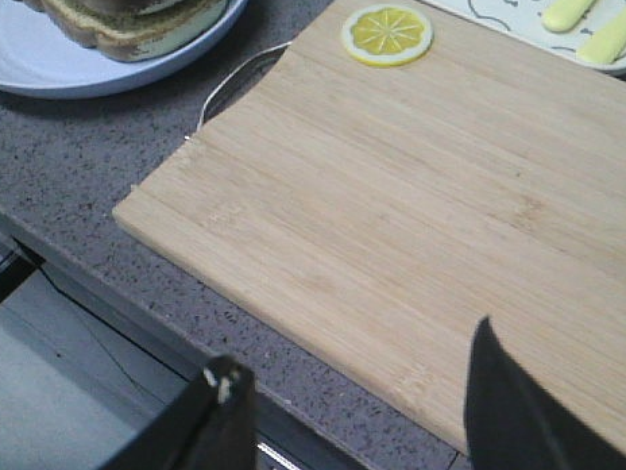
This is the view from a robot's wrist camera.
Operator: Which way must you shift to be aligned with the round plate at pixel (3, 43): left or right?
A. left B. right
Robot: A. left
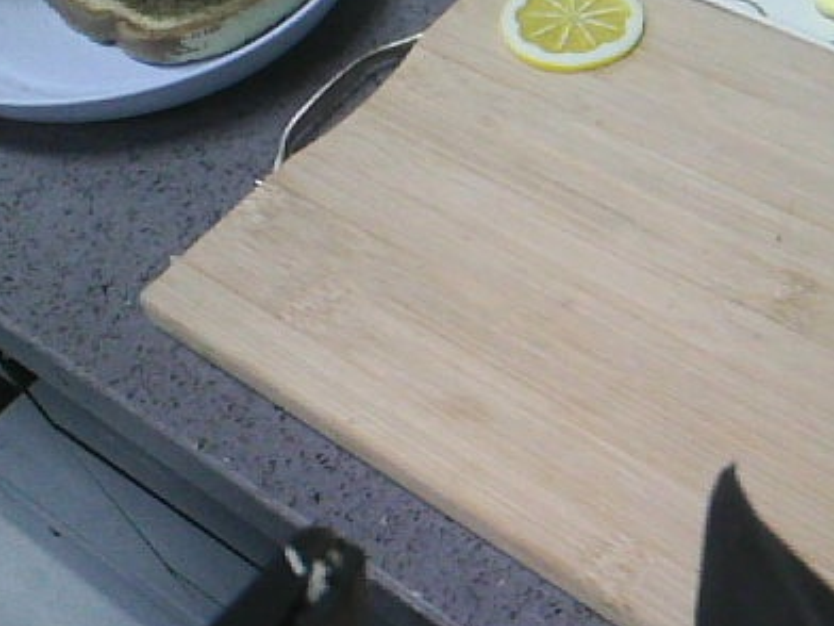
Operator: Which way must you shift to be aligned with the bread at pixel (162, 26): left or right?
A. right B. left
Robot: B. left
